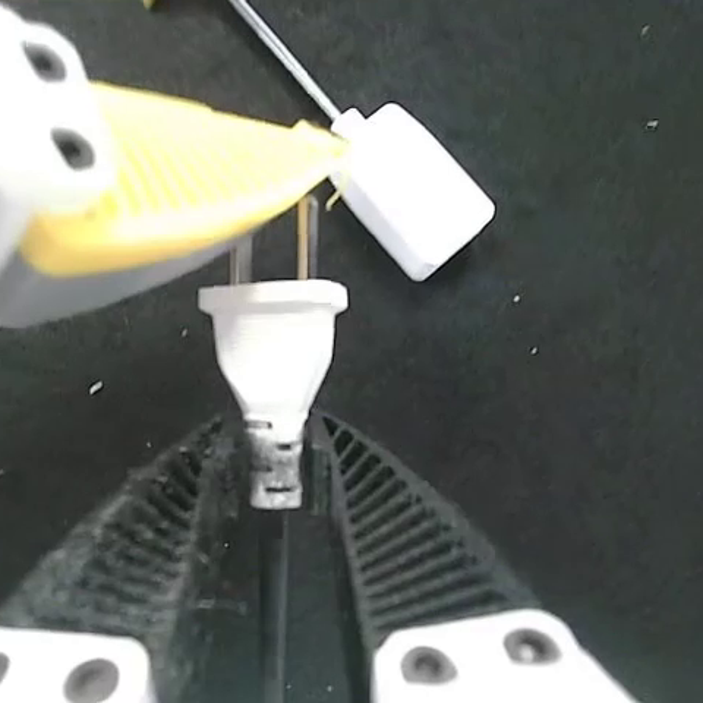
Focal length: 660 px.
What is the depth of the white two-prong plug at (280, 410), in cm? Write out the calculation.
Real span ≈ 4.3 cm
Edges: (271, 282), (288, 509)
Span in pixels = √((288 − 271)² + (509 − 282)²) = 228 px
Distance = focal length × real span / span in pixels = 660 × 4.3 / 228 = 12.4 cm
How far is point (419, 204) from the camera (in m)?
0.21
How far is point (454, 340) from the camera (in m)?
0.22
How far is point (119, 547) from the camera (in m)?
0.09
